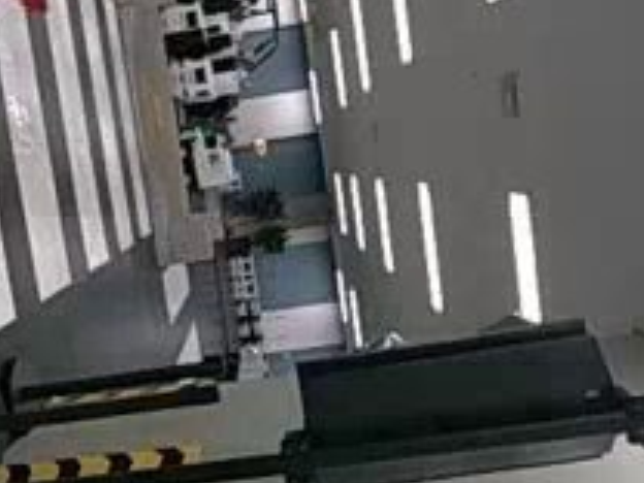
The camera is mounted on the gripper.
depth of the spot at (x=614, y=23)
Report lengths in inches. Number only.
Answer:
121.1
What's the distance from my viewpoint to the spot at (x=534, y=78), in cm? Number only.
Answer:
394.1
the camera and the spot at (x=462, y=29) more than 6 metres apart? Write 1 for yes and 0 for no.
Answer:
0
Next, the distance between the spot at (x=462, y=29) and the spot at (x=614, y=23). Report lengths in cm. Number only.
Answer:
200.8
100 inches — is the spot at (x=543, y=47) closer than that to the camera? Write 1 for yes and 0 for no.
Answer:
0
